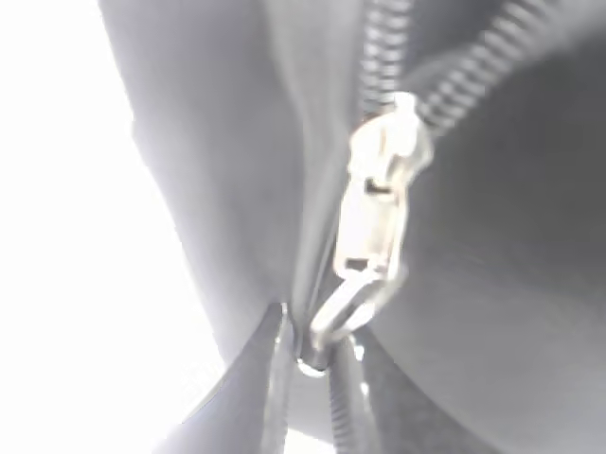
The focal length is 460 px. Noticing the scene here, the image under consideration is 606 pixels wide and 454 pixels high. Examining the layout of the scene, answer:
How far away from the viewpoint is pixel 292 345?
0.336 feet

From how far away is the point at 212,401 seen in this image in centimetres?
7.5

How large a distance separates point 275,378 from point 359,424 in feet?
0.059

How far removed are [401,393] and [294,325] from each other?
0.033 metres

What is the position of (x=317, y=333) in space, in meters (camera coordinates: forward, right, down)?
(0.102, 0.003, 0.026)

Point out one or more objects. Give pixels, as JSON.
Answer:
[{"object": "silver zipper", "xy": [380, 208]}]

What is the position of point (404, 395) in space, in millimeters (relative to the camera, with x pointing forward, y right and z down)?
(77, 16, 30)

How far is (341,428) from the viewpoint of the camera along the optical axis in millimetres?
98

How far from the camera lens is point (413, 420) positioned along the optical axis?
70 mm

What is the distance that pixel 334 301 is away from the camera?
0.101 metres

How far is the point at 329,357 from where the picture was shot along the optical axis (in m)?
0.105

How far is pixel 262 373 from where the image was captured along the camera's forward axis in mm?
84

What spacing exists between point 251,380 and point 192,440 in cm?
1.8

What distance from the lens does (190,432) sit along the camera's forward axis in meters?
0.066
